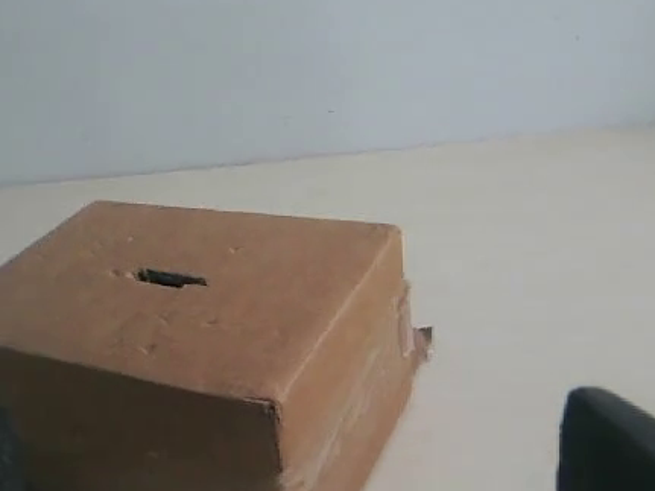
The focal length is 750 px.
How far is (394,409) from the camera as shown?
0.381m

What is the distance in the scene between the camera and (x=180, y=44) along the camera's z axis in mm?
683

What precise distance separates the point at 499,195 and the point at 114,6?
380 millimetres

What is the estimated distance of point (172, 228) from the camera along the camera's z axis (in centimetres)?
38.8

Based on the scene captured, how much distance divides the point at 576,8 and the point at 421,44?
0.409 feet

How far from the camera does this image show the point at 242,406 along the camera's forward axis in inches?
10.36

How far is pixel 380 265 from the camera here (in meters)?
0.335

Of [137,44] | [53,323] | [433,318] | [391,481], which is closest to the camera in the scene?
[53,323]

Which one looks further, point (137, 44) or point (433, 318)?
point (137, 44)

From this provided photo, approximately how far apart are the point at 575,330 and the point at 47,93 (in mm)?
545

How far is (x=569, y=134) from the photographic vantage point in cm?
67.5

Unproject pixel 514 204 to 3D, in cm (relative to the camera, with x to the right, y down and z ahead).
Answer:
(14.1, -3.1, 58.0)

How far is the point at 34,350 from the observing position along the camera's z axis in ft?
1.009

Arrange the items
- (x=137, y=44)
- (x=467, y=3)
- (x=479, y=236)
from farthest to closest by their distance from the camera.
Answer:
(x=137, y=44) > (x=467, y=3) > (x=479, y=236)

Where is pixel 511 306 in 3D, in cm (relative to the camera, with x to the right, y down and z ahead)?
(11.2, 3.7, 46.9)

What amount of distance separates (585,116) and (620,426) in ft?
2.005

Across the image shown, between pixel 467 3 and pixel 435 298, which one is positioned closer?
pixel 435 298

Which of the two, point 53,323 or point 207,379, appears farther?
point 53,323

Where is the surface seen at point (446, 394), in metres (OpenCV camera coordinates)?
(0.063, 0.080, 0.408)

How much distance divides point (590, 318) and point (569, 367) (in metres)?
0.047

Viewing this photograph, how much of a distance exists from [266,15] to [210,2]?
0.170 ft

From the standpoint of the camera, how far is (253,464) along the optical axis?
27.5 centimetres

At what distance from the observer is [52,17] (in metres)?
0.686
